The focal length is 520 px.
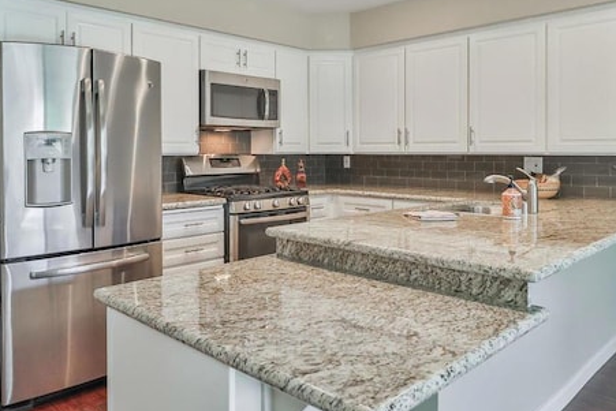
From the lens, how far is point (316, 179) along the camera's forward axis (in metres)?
4.94

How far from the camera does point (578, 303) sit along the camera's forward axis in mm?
2774

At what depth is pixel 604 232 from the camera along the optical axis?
206cm

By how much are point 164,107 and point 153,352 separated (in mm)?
2538

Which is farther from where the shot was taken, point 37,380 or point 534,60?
point 534,60

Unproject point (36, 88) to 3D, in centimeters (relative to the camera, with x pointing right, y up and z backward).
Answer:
(-126, 54, -232)

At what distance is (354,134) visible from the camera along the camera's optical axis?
4.47 m

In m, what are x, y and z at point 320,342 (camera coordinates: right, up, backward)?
(0.02, -0.27, -1.06)

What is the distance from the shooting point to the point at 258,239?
367 centimetres

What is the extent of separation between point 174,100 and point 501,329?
113 inches

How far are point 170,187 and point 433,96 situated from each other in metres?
2.12

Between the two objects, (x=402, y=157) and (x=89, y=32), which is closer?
(x=89, y=32)

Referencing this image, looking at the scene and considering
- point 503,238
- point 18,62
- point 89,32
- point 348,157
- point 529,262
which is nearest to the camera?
point 529,262

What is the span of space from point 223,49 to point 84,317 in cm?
215

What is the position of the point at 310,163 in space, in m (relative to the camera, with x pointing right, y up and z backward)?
(0.02, 0.40, -4.89)

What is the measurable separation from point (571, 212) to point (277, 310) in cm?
206

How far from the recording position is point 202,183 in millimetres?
4023

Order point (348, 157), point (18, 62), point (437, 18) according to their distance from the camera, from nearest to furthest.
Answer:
point (18, 62) → point (437, 18) → point (348, 157)

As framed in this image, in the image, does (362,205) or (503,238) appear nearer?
(503,238)

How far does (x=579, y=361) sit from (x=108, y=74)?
285cm

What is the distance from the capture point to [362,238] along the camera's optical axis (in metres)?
1.78

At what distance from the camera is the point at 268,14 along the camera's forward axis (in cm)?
404

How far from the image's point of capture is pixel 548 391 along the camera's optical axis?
8.24 feet
